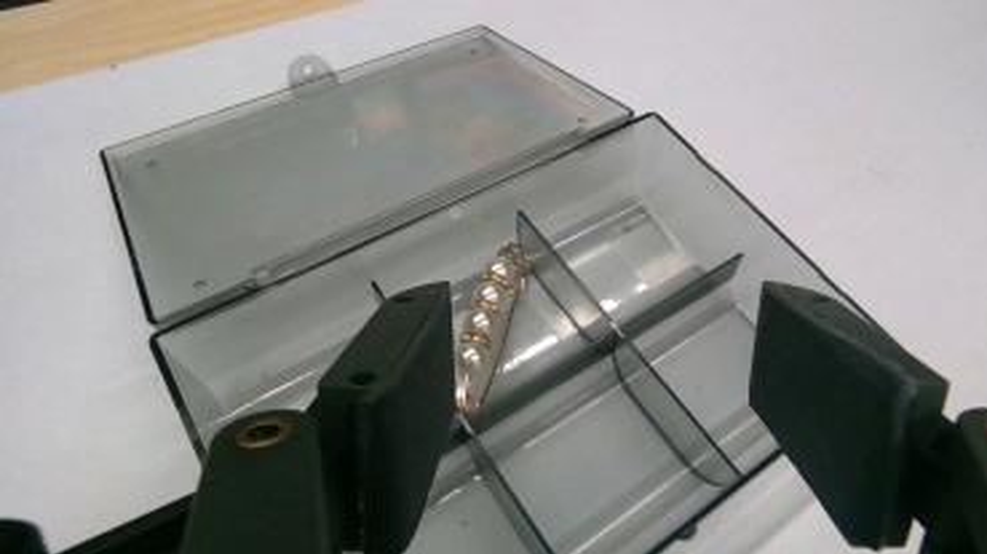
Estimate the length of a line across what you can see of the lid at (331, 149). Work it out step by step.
Real span ≈ 19.3 cm
Endpoints: (130, 243), (536, 56)
Apparent span = √((536 - 130)² + (243 - 56)²) = 447 px
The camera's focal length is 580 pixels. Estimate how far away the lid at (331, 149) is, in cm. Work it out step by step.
Depth = focal length × real span / apparent span = 580 × 19.3 / 447 = 25.0 cm
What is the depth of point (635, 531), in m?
0.18
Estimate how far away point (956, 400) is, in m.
0.22
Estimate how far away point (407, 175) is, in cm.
24.7
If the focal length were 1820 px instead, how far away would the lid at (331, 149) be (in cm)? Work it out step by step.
Depth = focal length × real span / apparent span = 1820 × 19.3 / 447 = 78.6 cm
